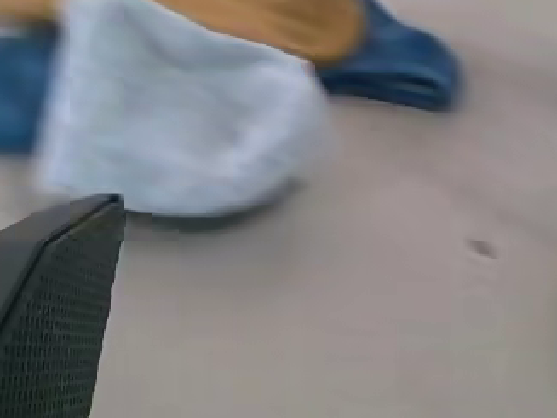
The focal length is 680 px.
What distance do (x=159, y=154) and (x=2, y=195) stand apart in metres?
0.056

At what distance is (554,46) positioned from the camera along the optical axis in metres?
0.373

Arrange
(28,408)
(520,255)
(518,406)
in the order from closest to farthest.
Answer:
1. (28,408)
2. (518,406)
3. (520,255)

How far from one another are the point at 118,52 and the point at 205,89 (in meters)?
0.033

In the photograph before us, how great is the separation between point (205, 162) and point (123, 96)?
36mm

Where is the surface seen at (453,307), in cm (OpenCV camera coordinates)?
(5.5, 3.1, 21.5)

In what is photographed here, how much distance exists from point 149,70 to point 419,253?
0.370ft

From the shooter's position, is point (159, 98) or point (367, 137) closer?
point (159, 98)

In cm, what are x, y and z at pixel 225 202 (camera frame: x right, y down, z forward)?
(-1.7, -0.2, 21.7)

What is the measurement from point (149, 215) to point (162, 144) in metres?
0.026

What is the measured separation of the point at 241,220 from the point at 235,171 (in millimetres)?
24

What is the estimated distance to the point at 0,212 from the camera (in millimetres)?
220

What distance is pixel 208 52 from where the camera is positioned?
0.793 ft

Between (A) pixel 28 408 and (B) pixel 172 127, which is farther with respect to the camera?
(B) pixel 172 127

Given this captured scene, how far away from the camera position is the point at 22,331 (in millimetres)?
69

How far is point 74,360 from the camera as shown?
8.3 centimetres

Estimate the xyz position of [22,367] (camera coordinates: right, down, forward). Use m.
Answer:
(-0.026, 0.016, 0.069)

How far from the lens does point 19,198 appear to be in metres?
0.226

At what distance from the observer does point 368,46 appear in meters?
0.317

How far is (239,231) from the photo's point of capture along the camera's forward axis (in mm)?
229

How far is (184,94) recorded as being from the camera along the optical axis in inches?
9.25

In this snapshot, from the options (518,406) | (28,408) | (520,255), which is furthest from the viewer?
(520,255)

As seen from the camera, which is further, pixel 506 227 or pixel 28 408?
pixel 506 227
